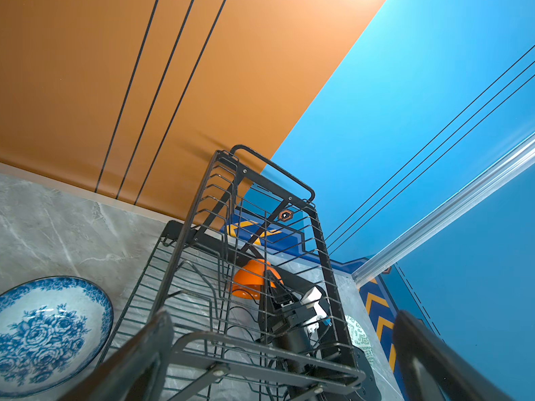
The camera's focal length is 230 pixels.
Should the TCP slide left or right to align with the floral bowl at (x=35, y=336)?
Left.
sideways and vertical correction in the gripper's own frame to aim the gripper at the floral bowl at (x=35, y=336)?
Left 30.1 cm, down 18.1 cm.
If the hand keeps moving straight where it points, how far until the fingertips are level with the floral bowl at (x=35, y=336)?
11.7 cm.
